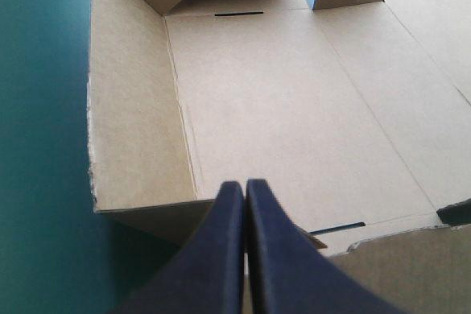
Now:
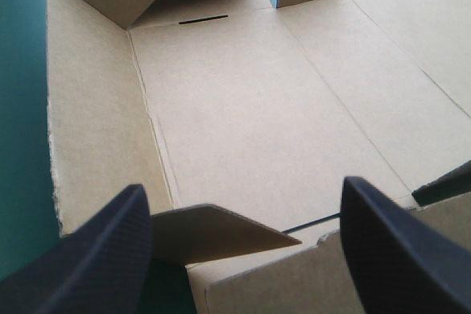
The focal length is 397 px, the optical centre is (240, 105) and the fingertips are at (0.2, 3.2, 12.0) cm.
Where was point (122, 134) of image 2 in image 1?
[153, 118]
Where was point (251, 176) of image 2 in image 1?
[276, 175]
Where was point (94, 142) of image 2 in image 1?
[128, 123]
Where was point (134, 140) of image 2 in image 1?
[164, 125]
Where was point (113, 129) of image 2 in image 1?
[146, 112]
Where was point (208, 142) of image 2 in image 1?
[235, 135]
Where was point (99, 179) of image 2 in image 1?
[131, 160]
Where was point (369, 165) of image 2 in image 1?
[396, 178]
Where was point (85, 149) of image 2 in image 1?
[120, 129]
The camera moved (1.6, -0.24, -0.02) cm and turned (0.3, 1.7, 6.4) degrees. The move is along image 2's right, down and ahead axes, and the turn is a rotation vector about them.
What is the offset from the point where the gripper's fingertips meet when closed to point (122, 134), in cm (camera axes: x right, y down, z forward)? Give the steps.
Same point in image 1: (153, 118)
Lens distortion: small
With the camera's turn undone = (153, 118) rotated by (-0.3, -1.7, -6.4) degrees = (143, 131)
Disparity in x = 143 − 122 = 21 px
Pixels from centre = 143 − 240 = -97 px
Depth = (focal length × move right − pixels from centre × move ahead) ÷ disparity = (397 × 1.6 − (-97) × (-0.02)) ÷ 21 = (635.2 − 1.94) ÷ 21 = 633.26 ÷ 21 = 30.2 cm
Right of the camera = (x − centre x) × depth ÷ focal length = (122 − 240) × 30.2 ÷ 397 = -9.0 cm
Down from the camera = (y − centre y) × depth ÷ focal length = (134 − 105) × 30.2 ÷ 397 = 2.2 cm
Offset = (right, down, depth) − fingertips = (-9.0, 2.2, 30.2) − (0.2, 3.2, 12.0) = (-9.2, -1.0, 18.2) cm
Between the fingers? no
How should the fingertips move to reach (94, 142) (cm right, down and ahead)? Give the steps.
Same point in image 1: (128, 123)
Lens distortion: small
With the camera's turn undone = (128, 123) rotated by (-0.3, -1.7, -6.4) degrees = (118, 138)
Disparity in x = 118 − 94 = 24 px
Pixels from centre = 118 − 240 = -122 px
Depth = (focal length × move right − pixels from centre × move ahead) ÷ disparity = (397 × 1.6 − (-122) × (-0.02)) ÷ 24 = (635.2 − 2.44) ÷ 24 = 632.76 ÷ 24 = 26.4 cm
Right of the camera = (x − centre x) × depth ÷ focal length = (94 − 240) × 26.4 ÷ 397 = -9.7 cm
Down from the camera = (y − centre y) × depth ÷ focal length = (142 − 105) × 26.4 ÷ 397 = 2.5 cm
Offset = (right, down, depth) − fingertips = (-9.7, 2.5, 26.4) − (0.2, 3.2, 12.0) = (-9.9, -0.7, 14.4) cm
Between the fingers? no
